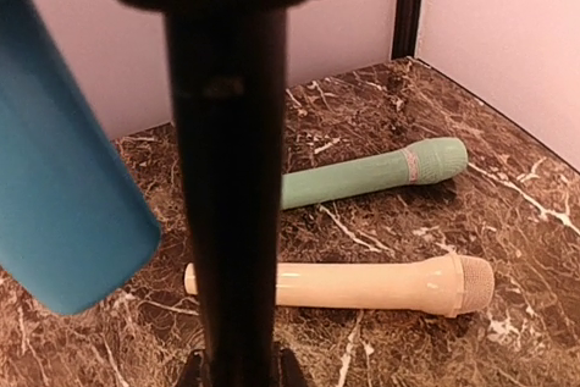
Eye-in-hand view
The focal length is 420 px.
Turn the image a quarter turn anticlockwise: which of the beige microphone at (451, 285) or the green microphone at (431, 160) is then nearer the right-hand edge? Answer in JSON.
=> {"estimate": "the beige microphone"}
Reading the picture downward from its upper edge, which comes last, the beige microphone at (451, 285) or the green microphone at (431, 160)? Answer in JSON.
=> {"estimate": "the beige microphone"}
